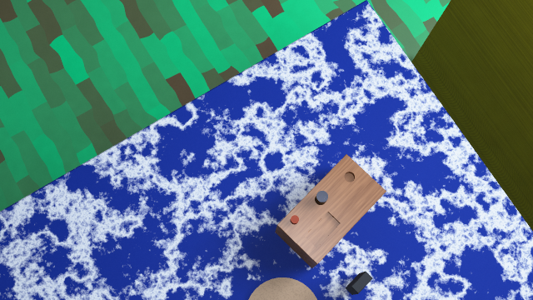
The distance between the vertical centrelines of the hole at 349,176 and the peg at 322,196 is 48 mm.
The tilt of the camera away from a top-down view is 14 deg.
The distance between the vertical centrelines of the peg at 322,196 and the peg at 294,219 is 43 mm.
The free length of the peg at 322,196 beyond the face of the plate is 22 mm.
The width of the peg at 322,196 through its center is 15 mm.
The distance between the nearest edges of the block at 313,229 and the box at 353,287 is 50 mm.
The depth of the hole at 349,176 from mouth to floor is 7 mm.
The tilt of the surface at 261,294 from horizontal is 0 deg.
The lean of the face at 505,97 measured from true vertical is 0 deg.
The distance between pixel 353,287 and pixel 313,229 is 90 mm.
